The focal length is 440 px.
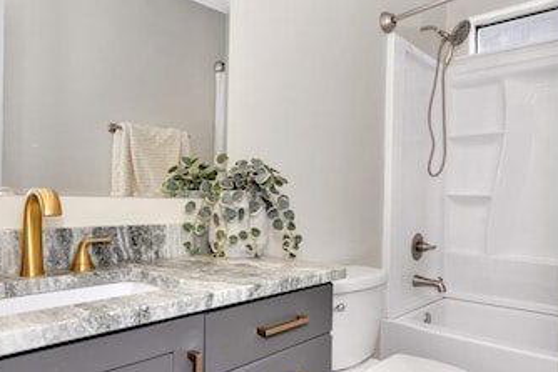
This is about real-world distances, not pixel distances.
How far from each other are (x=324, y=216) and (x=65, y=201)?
1038mm

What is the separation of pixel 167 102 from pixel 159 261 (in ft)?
1.57

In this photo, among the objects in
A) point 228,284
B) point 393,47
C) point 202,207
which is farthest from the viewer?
point 393,47

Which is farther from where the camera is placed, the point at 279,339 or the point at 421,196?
the point at 421,196

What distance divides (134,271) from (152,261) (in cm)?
17

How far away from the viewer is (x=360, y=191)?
84.0 inches

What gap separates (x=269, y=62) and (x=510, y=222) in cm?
173

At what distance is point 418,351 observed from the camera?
2.05 metres

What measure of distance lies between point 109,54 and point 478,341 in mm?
1814

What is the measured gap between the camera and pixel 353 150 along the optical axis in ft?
6.87

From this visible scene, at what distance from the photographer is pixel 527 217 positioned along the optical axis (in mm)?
2399

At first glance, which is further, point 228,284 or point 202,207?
point 202,207

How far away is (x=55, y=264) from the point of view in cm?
115

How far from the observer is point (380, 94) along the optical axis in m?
2.26

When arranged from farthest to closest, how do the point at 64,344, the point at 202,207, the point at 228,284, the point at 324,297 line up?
the point at 202,207 → the point at 324,297 → the point at 228,284 → the point at 64,344

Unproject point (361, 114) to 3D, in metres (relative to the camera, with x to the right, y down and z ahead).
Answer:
(0.41, -0.34, 2.14)

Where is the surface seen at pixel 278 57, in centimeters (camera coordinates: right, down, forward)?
(1, -48, 173)

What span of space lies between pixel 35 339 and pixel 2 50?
0.76 meters

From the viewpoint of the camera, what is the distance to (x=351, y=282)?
163 centimetres

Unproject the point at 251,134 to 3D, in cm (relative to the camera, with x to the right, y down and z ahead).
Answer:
(-9, -18, 162)

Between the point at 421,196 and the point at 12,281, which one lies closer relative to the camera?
the point at 12,281

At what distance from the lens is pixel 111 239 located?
1236 millimetres

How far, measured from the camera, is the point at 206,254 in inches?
57.2
